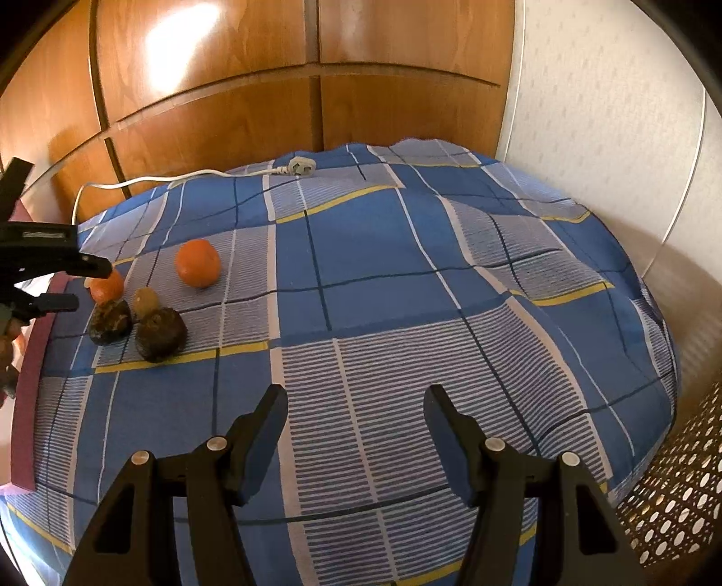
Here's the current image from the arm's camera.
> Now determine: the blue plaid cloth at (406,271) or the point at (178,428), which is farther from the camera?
blue plaid cloth at (406,271)
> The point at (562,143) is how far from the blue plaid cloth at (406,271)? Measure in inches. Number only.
16.7
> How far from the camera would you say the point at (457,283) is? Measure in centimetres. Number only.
21.0
